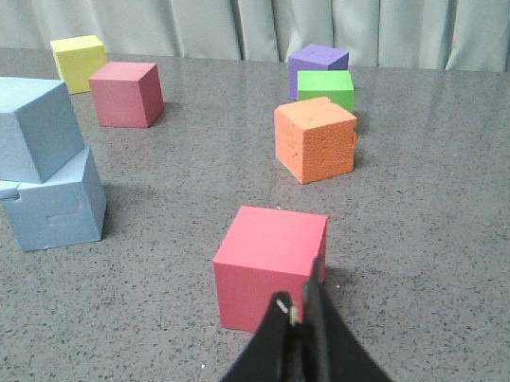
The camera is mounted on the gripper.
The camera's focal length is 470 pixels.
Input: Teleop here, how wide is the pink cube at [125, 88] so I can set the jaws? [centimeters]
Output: 8.1
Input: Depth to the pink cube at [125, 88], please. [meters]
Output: 0.543
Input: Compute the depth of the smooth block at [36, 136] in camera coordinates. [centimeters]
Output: 34.7
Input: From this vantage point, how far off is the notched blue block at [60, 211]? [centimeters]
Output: 37.1
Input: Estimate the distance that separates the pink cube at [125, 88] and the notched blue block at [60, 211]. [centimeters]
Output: 22.0
